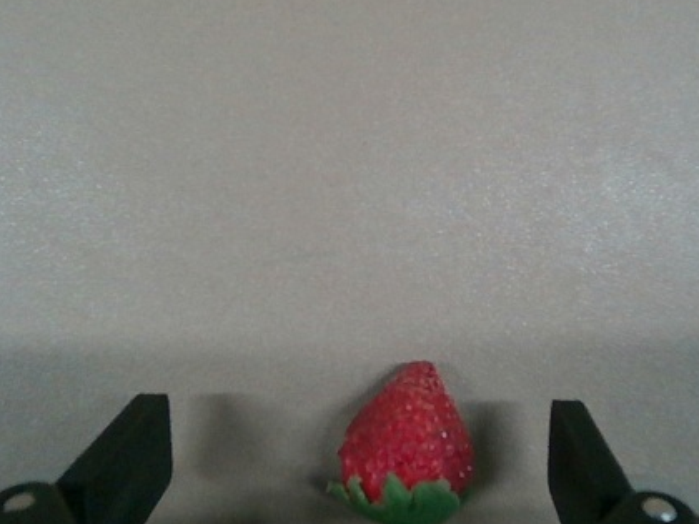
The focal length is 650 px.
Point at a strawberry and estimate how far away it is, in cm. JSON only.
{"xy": [405, 453], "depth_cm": 13.9}
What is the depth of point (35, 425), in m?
0.154
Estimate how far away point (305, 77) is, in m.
0.174
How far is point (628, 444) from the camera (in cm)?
16.6
